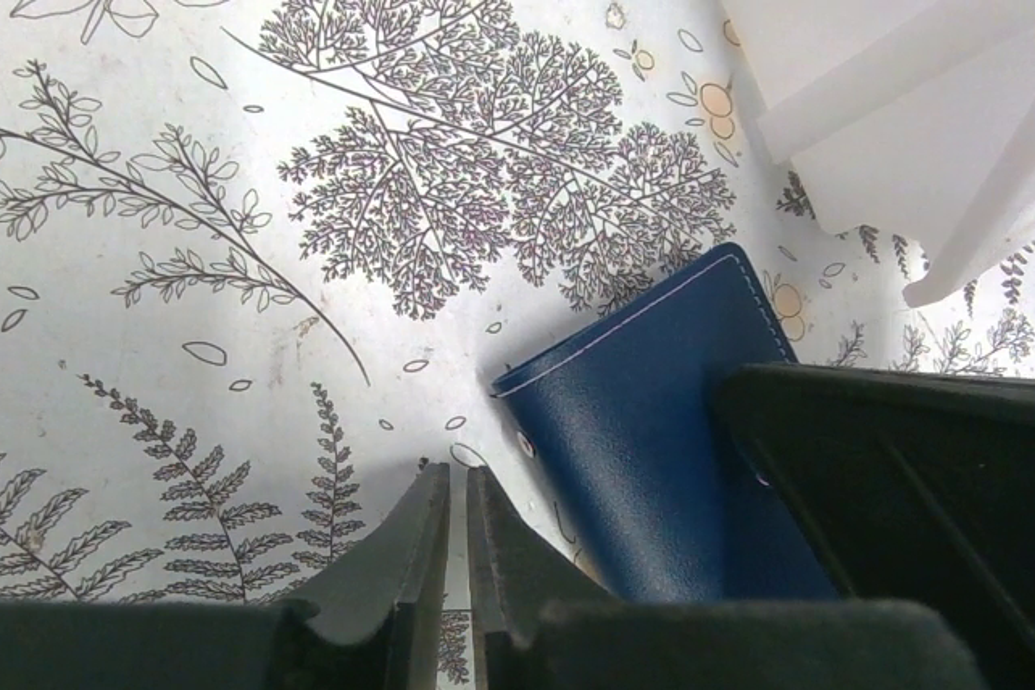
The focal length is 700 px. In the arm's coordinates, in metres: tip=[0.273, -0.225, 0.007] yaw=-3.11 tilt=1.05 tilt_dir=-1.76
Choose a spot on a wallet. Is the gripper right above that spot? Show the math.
Wallet: pixel (685, 531)
Going straight down, the gripper lands at: (452, 481)
Gap right in the picture ≈ 0.053 m
Gap up in the picture ≈ -0.011 m
Picture right, in the arm's axes = (cos(yaw), sin(yaw)) = (cos(-3.11), sin(-3.11)) = (-1.000, -0.032)
Picture up, in the arm's axes = (-sin(yaw), cos(yaw)) = (0.032, -1.000)
Move = gap right × picture right + gap up × picture up = 0.053 × (-1.000, -0.032) + (-0.011) × (0.032, -1.000) = (-0.053, 0.009) m
New position = tip + move = (0.273, -0.225) + (-0.053, 0.009) = (0.220, -0.216) m
Length of the move = √((-0.053)² + 0.009²) = 0.054 m
Lined up (within 0.02 m)? 0.054 ≥ 0.02, so no
